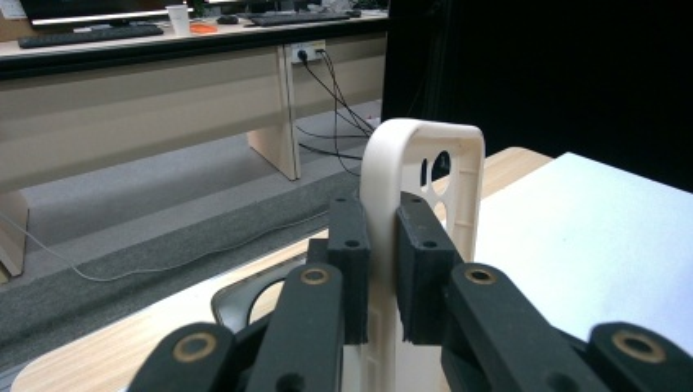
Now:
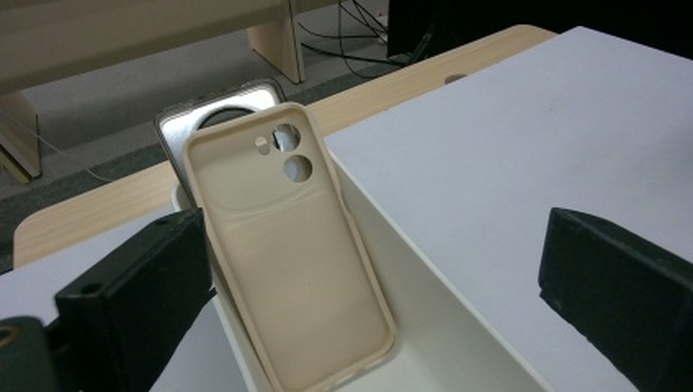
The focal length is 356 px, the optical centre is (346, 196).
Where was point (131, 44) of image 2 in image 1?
[138, 146]
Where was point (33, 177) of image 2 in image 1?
[13, 275]
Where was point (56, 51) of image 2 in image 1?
[64, 153]
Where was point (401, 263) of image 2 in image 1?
out of view
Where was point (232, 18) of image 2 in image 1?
[236, 123]
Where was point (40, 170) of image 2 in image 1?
[22, 268]
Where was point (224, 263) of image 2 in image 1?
out of view
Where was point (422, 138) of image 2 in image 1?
hidden
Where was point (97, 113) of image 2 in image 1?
[91, 207]
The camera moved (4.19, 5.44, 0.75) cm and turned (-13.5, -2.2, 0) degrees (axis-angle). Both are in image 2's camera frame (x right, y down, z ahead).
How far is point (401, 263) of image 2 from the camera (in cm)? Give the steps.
Match in image 1: out of view, so can't triangulate
Estimated depth ~ 18.7 cm
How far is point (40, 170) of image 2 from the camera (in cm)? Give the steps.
Match in image 1: (22, 268)
Lens distortion: small
Without the rotation = (22, 268) rotated by (13.5, 2.2, 0) degrees = (52, 182)
Shift in x = 52 - 40 = 12 px
Pixels from centre = 52 - 346 = -294 px
Depth = (focal length * move right - pixels from centre * move ahead) / shift = (356 * 4.19 - (-294) * 0.75) / 12 = (1491.64 - (-220.5)) / 12 = 1712.14 / 12 = 142.7 cm
